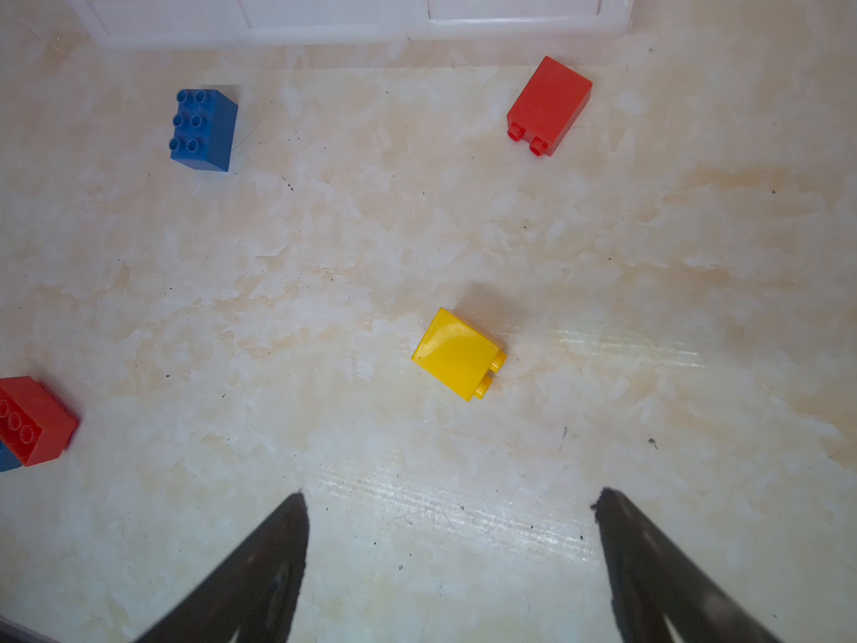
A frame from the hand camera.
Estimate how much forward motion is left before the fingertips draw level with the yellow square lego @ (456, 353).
roughly 99 mm

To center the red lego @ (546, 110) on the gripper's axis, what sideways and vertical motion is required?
right 56 mm and up 89 mm

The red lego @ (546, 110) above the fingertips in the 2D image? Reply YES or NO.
YES

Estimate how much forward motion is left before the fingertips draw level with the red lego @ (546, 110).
roughly 167 mm

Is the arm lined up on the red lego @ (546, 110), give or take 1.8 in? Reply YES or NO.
NO

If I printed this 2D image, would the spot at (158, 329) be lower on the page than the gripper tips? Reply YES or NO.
NO

